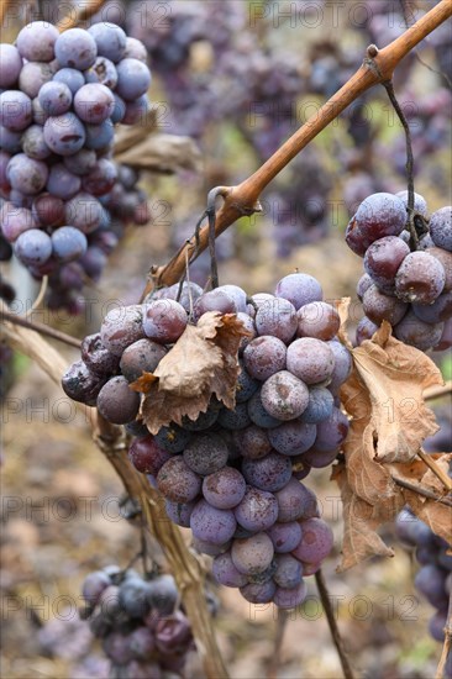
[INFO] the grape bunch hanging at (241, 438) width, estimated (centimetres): 7.1
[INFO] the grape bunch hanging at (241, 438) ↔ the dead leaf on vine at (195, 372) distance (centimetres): 3.9
